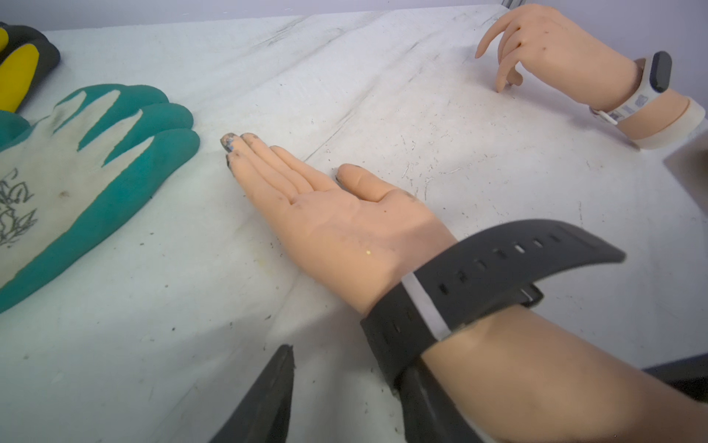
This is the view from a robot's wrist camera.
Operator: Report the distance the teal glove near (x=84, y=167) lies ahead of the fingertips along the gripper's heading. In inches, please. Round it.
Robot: 3
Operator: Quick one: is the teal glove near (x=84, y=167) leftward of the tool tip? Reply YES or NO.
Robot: YES
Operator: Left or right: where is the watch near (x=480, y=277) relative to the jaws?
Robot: right
